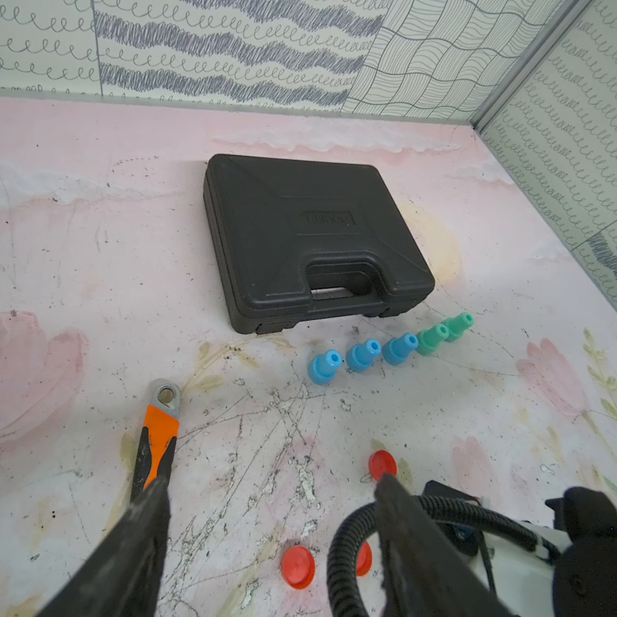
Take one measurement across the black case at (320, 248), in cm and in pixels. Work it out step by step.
True size: about 18.5 cm
Endpoints: (308, 160), (330, 318)
Size in the image = sqrt((330 - 308)^2 + (318 - 160)^2) = 160 px
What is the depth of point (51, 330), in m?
0.303
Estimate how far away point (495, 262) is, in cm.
55.5
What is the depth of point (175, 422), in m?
0.286
